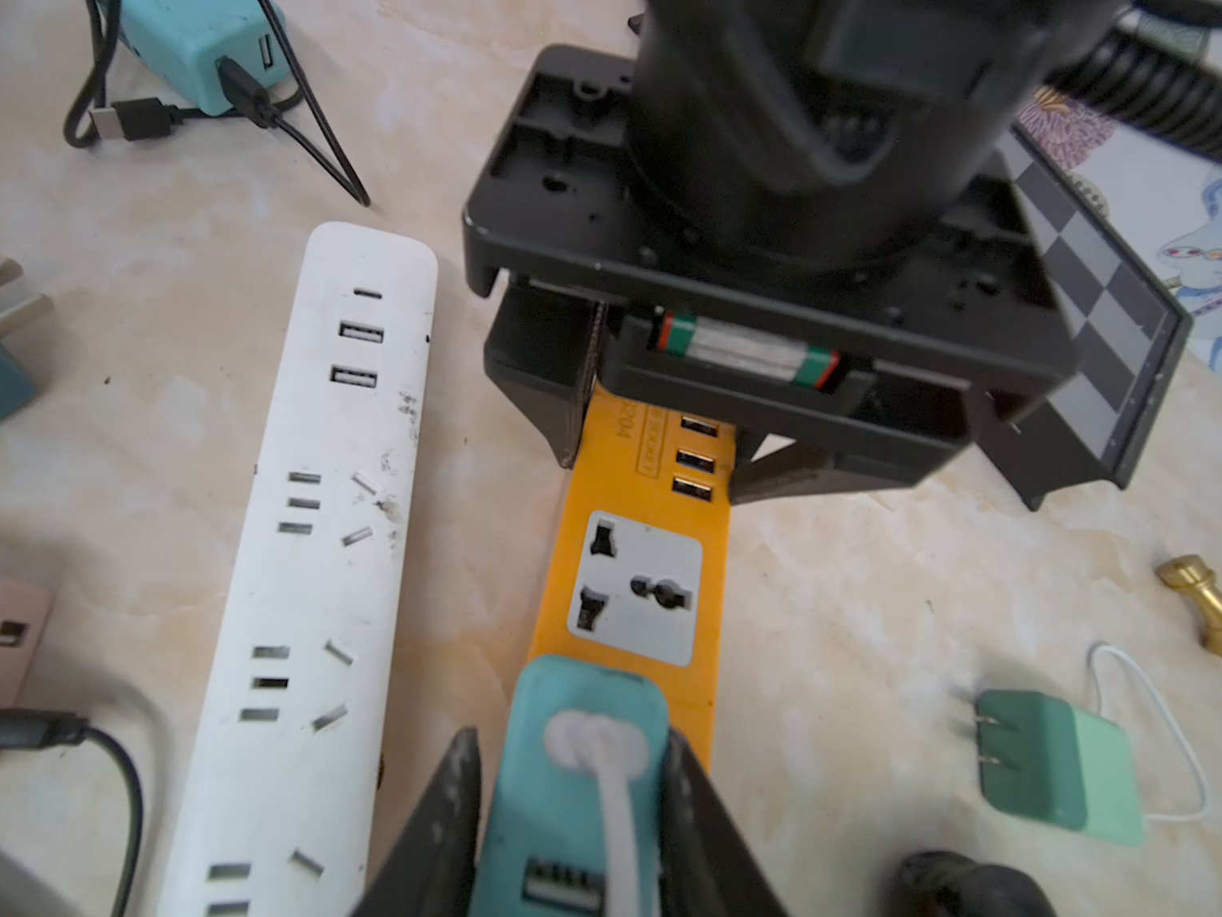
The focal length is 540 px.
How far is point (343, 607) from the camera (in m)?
0.137
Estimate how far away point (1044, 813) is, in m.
0.192
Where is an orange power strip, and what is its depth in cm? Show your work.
Location: (553, 584)
Edges: (552, 553), (724, 594)
Size in the image = sqrt((724 - 552)**2 + (594 - 553)**2) = 177 px
True size ~ 5.3 cm
Depth = focal length * true size / size in the image = 540 * 5.3 / 177 = 16.2 cm
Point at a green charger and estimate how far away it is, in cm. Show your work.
Location: (1055, 769)
Edges: (1044, 823), (1077, 707)
Size in the image = sqrt((1077 - 1044)**2 + (823 - 707)**2) = 121 px
True size ~ 4.2 cm
Depth = focal length * true size / size in the image = 540 * 4.2 / 121 = 18.7 cm
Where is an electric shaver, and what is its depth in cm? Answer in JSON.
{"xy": [982, 910], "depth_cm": 16.2}
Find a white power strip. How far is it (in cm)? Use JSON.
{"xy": [312, 584], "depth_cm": 13.6}
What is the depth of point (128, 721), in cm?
13.6
